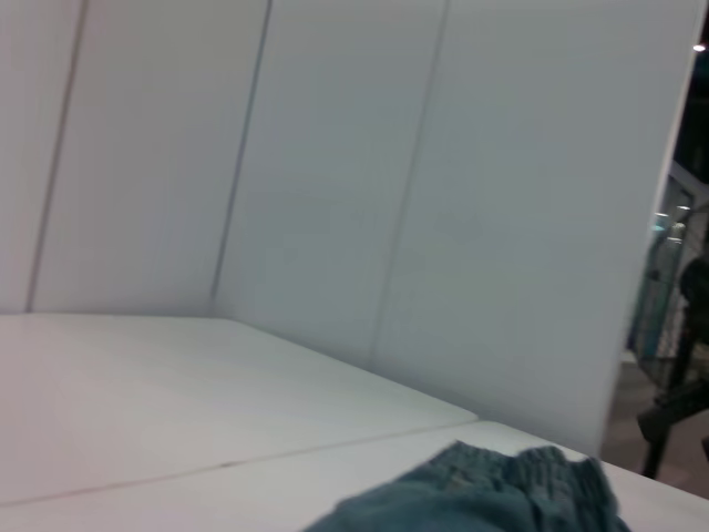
* **the spot at (96, 133) camera range (centimeters):** 105.3
* **the spot at (239, 48) compared to the spot at (74, 327), nearer:** spot at (74, 327)
* **the spot at (41, 351) z distance from camera (centimeters):** 83.8
* **the spot at (367, 54) ↔ the spot at (74, 327) distance (centimeters):** 65.7
* **distance camera to the spot at (367, 54) (centimeters):** 117.7
